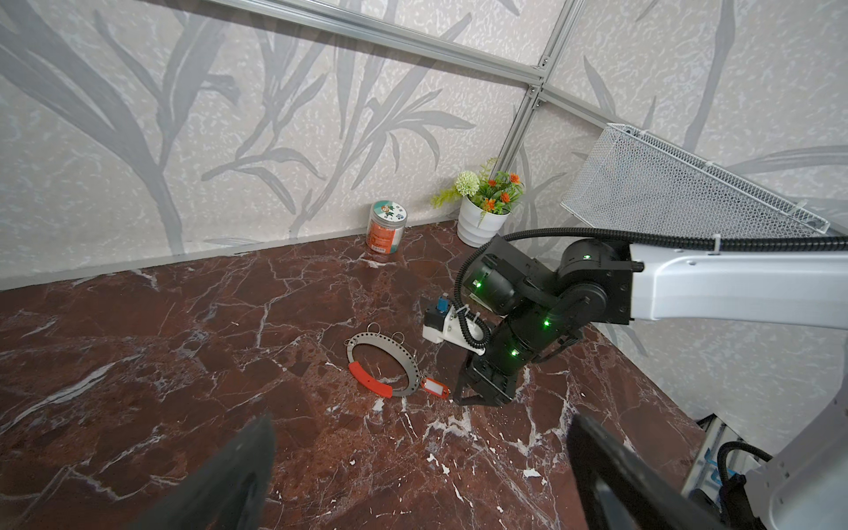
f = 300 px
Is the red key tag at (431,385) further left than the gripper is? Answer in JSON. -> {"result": false}
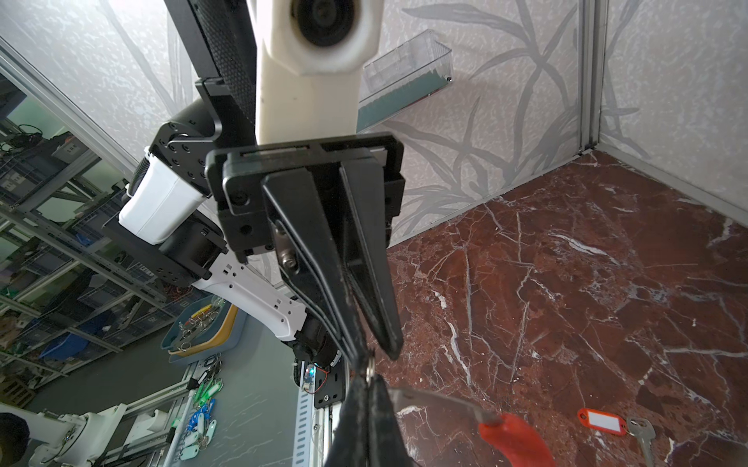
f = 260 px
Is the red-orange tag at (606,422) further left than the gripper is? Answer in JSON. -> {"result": false}
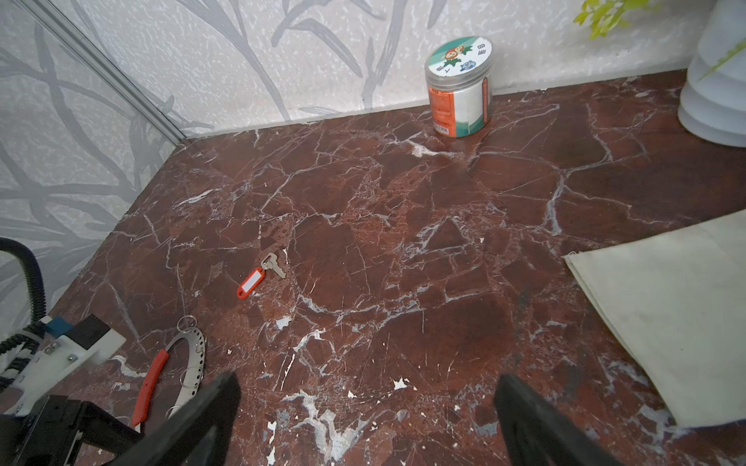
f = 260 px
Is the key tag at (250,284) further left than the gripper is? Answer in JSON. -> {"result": true}
